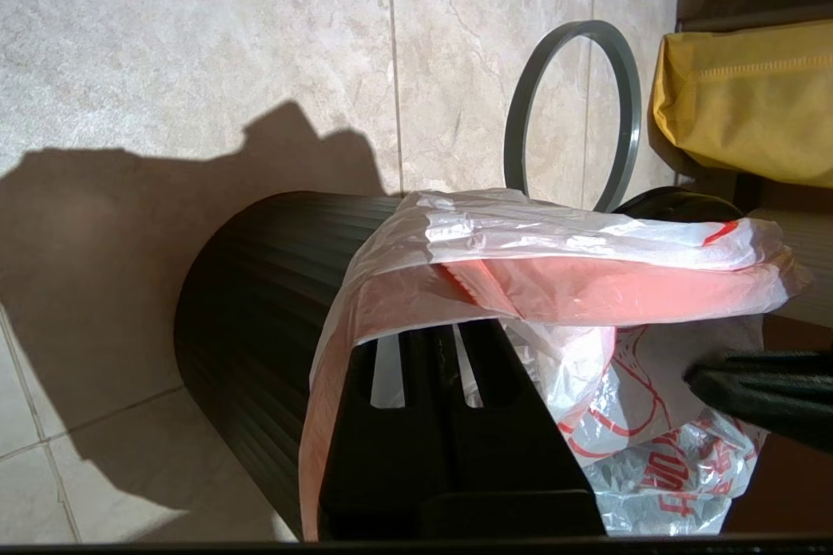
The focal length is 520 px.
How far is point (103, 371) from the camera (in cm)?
33.4
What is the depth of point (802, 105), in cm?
57.8
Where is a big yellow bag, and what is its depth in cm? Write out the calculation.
Pixel: (767, 90)
Edges: (765, 29), (765, 176)
Size in pixels = 176 − 29 = 147 px
Real size ≈ 17.7 cm
Depth = focal length × real size ÷ size in pixels = 520 × 17.7 ÷ 147 = 62.6 cm
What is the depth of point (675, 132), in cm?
68.8
